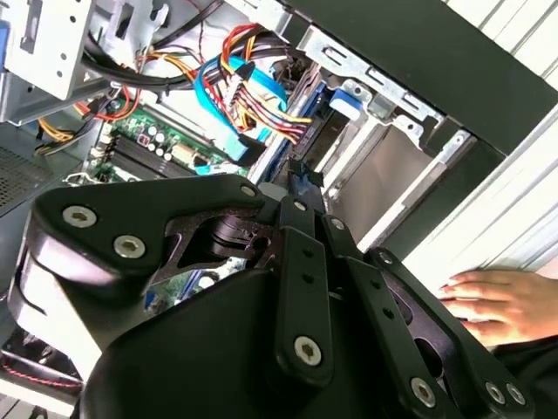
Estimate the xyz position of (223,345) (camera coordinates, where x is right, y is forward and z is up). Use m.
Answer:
(-0.010, 0.066, -0.026)

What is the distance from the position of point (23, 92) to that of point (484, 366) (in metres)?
0.268

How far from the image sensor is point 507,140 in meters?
0.173

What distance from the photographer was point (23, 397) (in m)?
0.319

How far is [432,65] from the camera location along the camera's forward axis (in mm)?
160

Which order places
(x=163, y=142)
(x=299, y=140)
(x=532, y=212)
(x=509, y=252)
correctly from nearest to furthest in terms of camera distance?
(x=299, y=140)
(x=163, y=142)
(x=532, y=212)
(x=509, y=252)

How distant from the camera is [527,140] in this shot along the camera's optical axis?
345 mm

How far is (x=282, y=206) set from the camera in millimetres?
125

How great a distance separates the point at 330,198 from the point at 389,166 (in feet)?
0.326

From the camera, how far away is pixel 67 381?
0.328 m

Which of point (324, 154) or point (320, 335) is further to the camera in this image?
point (324, 154)

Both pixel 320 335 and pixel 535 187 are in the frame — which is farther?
pixel 535 187

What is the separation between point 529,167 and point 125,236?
1.357ft

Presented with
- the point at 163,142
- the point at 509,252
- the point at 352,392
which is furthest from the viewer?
the point at 509,252

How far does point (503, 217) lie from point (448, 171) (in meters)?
0.263

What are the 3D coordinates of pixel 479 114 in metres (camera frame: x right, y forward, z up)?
(0.099, 0.168, 0.046)

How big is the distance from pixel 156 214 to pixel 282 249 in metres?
0.033

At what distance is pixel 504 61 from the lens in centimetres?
15.6

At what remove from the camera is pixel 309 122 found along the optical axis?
0.628 feet

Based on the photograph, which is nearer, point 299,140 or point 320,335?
point 320,335

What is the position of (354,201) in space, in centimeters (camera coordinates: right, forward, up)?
(7.3, 32.8, 0.6)

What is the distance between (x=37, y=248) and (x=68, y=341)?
20 mm

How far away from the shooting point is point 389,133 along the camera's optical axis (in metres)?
0.328
